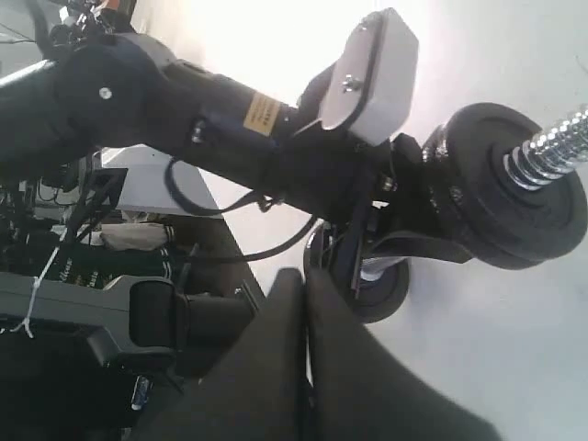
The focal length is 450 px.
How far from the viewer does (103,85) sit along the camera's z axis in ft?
0.807

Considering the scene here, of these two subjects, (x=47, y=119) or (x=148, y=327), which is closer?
(x=47, y=119)

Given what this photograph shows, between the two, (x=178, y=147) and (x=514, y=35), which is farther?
(x=514, y=35)

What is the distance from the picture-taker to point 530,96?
0.324 m

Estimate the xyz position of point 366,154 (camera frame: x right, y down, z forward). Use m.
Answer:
(0.039, -0.024, 0.243)

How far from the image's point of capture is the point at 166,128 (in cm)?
25.8

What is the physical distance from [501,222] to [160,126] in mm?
183

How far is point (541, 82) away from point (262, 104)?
0.201 metres

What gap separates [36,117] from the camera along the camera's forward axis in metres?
0.256

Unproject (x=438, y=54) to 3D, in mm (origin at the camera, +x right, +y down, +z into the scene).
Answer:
(131, -130, 409)

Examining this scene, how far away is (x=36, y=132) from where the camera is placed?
26.0cm

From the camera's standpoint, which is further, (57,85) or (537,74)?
(537,74)

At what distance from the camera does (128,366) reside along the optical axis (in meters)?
0.500

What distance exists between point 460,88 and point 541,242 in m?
0.211

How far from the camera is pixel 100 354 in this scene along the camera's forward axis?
0.465m

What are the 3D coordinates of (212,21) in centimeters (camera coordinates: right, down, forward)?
(-18.3, -40.4, 103.6)

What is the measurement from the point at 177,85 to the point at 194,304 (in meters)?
0.367

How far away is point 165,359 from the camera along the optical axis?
52.7 cm

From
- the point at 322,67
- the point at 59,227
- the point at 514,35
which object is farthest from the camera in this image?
the point at 59,227

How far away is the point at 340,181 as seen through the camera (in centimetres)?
25.4

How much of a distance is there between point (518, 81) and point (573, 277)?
0.146 meters

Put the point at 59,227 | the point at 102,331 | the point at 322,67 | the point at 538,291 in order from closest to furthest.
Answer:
the point at 538,291
the point at 102,331
the point at 322,67
the point at 59,227

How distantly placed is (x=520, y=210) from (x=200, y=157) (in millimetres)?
171
